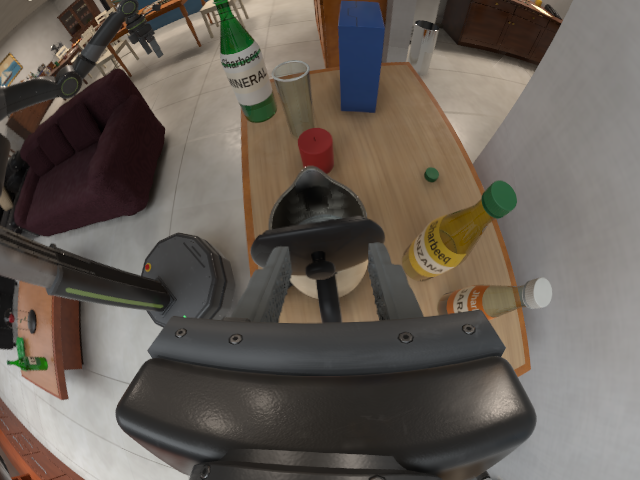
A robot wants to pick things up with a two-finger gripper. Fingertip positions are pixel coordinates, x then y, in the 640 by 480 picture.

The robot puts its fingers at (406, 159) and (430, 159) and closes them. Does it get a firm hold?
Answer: No

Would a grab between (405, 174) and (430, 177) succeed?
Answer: No

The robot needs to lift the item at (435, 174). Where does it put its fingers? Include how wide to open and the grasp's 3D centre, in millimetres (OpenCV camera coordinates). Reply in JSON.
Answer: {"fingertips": [[421, 170], [440, 183]], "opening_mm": 53, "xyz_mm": [248, -142, 516]}

